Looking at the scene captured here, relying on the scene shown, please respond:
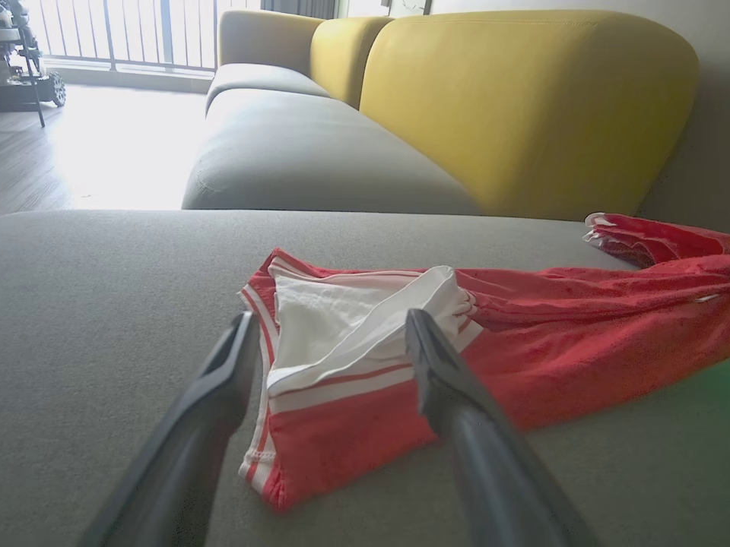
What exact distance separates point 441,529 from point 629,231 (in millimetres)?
422

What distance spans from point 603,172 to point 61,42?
13.570 feet

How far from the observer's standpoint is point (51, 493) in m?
0.152

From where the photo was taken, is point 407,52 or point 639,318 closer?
point 639,318

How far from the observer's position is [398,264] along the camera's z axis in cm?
36.6

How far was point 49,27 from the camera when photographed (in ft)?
9.262

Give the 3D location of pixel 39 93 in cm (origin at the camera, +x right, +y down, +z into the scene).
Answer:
(-203.9, -114.0, 212.4)

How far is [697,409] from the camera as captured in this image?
28.0 centimetres

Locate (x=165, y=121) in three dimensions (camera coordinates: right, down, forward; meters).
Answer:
(-1.285, -0.988, 2.307)

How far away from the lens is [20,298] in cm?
25.1

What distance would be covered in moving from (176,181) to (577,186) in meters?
1.445

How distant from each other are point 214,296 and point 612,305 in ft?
1.046

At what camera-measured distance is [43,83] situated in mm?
2146

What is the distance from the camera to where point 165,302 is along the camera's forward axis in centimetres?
26.9

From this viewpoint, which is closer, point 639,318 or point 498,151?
point 639,318

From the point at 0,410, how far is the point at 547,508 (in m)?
0.260

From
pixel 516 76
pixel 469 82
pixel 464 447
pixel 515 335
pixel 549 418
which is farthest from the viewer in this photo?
pixel 469 82

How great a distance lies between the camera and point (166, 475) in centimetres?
5.7

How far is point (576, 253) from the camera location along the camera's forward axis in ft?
1.546

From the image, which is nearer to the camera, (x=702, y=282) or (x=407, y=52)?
(x=702, y=282)

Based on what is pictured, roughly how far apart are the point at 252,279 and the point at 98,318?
4.44 inches

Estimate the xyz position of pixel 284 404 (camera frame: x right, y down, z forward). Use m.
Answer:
(-0.042, 0.069, 0.189)

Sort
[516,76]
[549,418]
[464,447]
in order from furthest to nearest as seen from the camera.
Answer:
1. [516,76]
2. [549,418]
3. [464,447]
